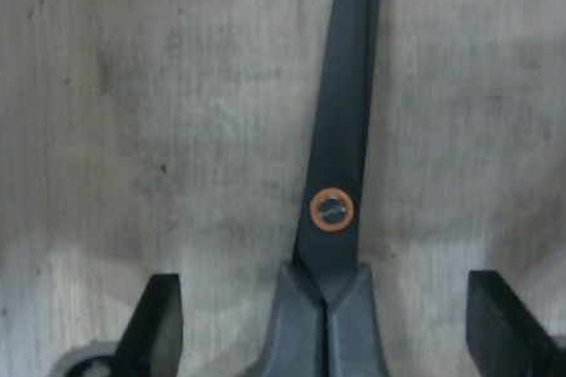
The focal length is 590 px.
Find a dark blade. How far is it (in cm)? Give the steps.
Location: (323, 252)
Edges: (320, 81), (371, 87)
Apparent size = √((371 - 320)² + (87 - 81)²) = 51 px
Real size ≈ 1.2 cm
Depth = focal length · real size / apparent size = 590 · 1.2 / 51 = 13.9 cm
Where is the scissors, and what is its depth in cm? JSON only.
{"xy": [320, 359], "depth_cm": 14.0}
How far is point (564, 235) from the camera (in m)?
0.15
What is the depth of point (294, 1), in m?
0.14
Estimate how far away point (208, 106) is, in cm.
14.7
